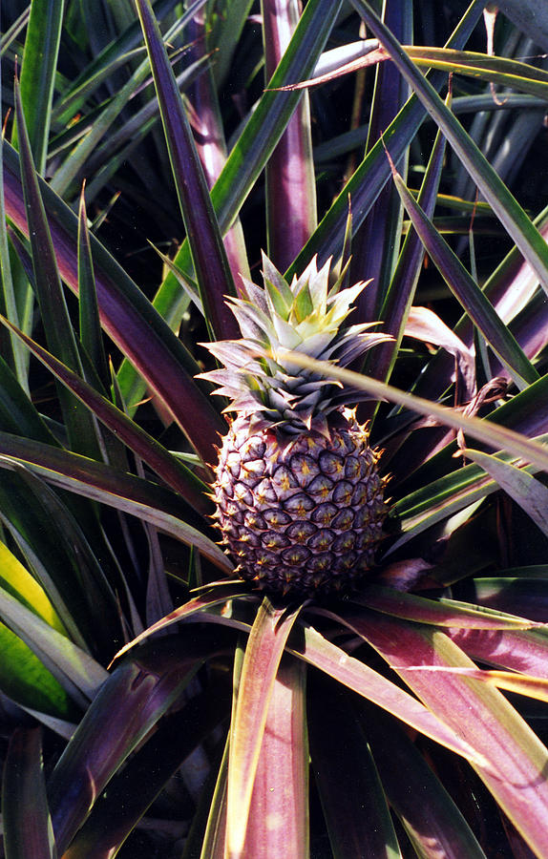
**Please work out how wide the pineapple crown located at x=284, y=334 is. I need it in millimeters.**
132

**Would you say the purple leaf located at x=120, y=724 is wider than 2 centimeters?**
Yes

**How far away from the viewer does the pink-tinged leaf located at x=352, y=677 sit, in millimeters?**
604

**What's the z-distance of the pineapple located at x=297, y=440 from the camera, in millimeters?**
687

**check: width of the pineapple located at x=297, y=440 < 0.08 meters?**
No

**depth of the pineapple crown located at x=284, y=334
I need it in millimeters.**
663

